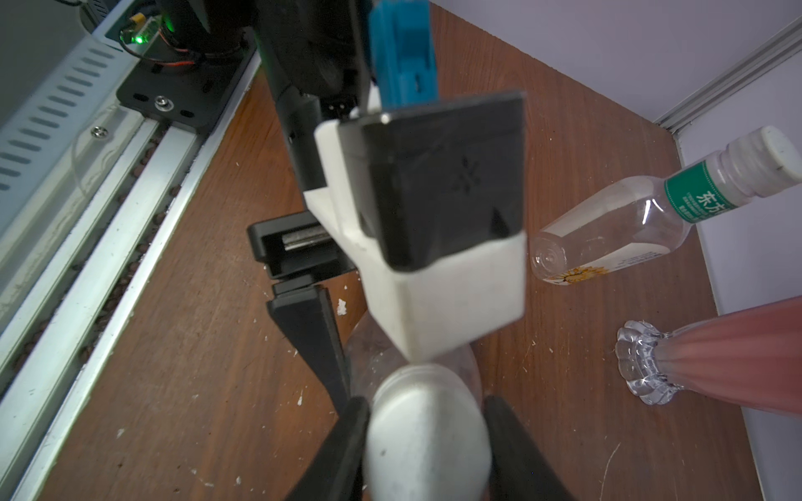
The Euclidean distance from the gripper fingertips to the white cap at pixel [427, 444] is 0.02 metres.
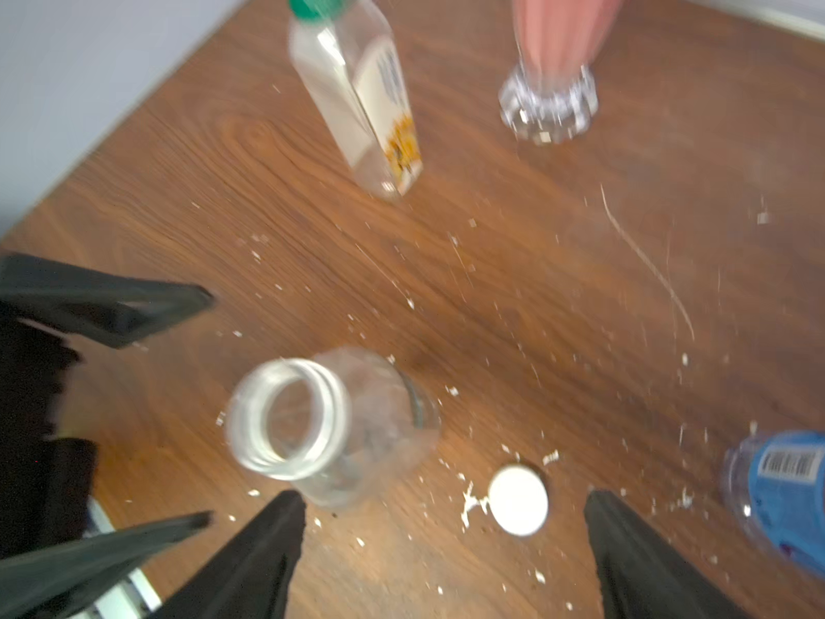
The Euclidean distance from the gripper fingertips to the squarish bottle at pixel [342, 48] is 0.25 metres.
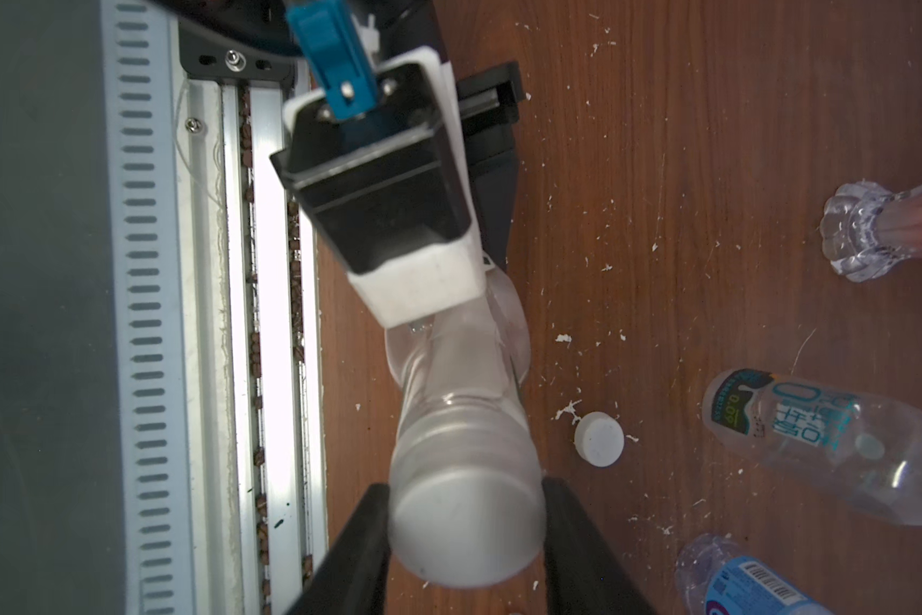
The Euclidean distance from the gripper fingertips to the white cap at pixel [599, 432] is 0.26 metres.
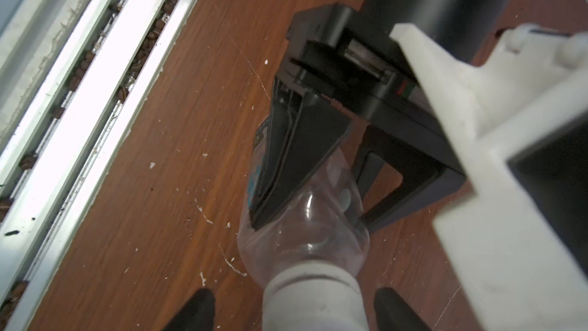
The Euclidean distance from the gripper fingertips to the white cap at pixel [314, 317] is 0.01 metres.
